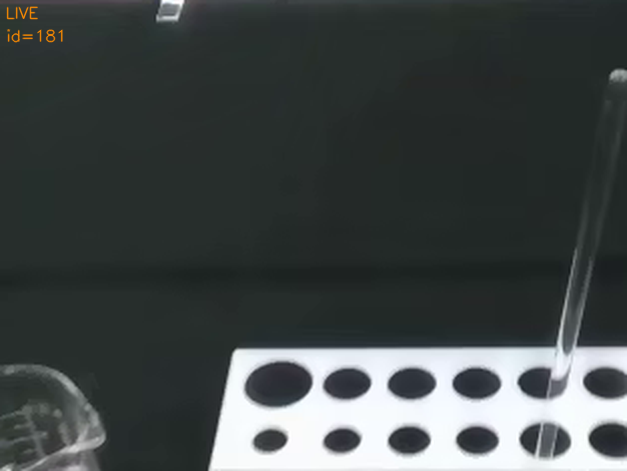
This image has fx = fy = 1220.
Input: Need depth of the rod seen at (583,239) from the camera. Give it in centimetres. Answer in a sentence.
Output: From the look of it, the rod seen at (583,239) is 46.6 centimeters from the camera.
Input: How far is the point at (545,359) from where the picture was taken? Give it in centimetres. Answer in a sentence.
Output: The range from the camera to the point at (545,359) is 53.9 centimeters.
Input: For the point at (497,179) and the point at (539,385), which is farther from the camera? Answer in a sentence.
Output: Between the point at (497,179) and the point at (539,385), the one lying at greater depth is the point at (497,179).
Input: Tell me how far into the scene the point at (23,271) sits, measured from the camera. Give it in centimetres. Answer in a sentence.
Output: Along the camera's viewing axis, the point at (23,271) is 75.4 centimeters out.
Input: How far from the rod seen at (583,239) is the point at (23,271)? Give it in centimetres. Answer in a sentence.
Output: Measured in 3D, the distance from the point at (23,271) to the rod seen at (583,239) is 40.1 centimeters.
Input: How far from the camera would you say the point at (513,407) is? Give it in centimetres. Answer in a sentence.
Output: The picture puts the point at (513,407) at a depth of 51.8 centimeters.
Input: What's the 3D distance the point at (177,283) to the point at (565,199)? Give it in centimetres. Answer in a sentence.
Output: The real-world distance between the point at (177,283) and the point at (565,199) is approximately 24.7 centimeters.
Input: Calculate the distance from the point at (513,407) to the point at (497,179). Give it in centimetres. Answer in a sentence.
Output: The real-world distance between the point at (513,407) and the point at (497,179) is approximately 29.0 centimeters.
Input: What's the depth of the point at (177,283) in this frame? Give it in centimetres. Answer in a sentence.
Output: The point at (177,283) has a depth from the camera of 73.2 centimeters.
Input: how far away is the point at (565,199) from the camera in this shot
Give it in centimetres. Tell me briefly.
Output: The point at (565,199) is at a depth of 76.2 centimeters.
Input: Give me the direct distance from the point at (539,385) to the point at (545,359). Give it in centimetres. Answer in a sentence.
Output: The Euclidean distance from the point at (539,385) to the point at (545,359) measures 1.4 centimeters.
